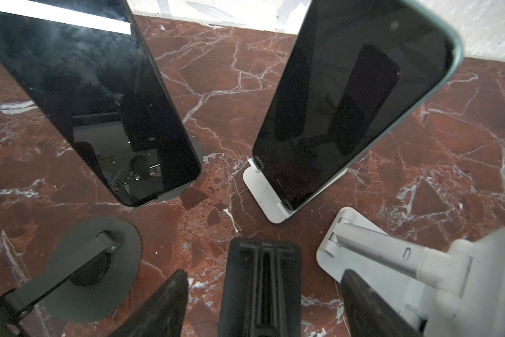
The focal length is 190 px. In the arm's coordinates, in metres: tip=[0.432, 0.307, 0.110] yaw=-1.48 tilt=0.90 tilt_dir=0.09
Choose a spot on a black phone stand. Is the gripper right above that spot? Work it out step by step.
Black phone stand: pixel (261, 304)
Going straight down, the gripper lands at: (263, 271)
Error right in the image ≈ -0.002 m
Error up in the image ≈ -0.007 m
Image right, in the arm's axes = (cos(yaw), sin(yaw)) = (cos(-1.48), sin(-1.48)) = (0.091, -0.996)
Image up, in the arm's axes = (-sin(yaw), cos(yaw)) = (0.996, 0.091)
Move = error right × image right + error up × image up = -0.002 × (0.091, -0.996) + (-0.007) × (0.996, 0.091) = (-0.007, 0.001) m
Goal = tip + move = (0.432, 0.307) + (-0.007, 0.001) = (0.425, 0.308) m
Length of the move = √((-0.007)² + 0.001²) = 0.007 m
Lined up (within 0.02 m)? 0.007 < 0.02, so yes
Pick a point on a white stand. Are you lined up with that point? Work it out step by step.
White stand: pixel (276, 212)
Going straight down, the gripper lands at: (263, 271)
Error right in the image ≈ 0.013 m
Error up in the image ≈ 0.052 m
Image right, in the arm's axes = (cos(yaw), sin(yaw)) = (cos(-1.48), sin(-1.48)) = (0.091, -0.996)
Image up, in the arm's axes = (-sin(yaw), cos(yaw)) = (0.996, 0.091)
Move = error right × image right + error up × image up = 0.013 × (0.091, -0.996) + 0.052 × (0.996, 0.091) = (0.053, -0.008) m
Goal = tip + move = (0.432, 0.307) + (0.053, -0.008) = (0.485, 0.299) m
Length of the move = √(0.053² + (-0.008)²) = 0.054 m
Lined up (within 0.02 m)? 0.054 ≥ 0.02, so no
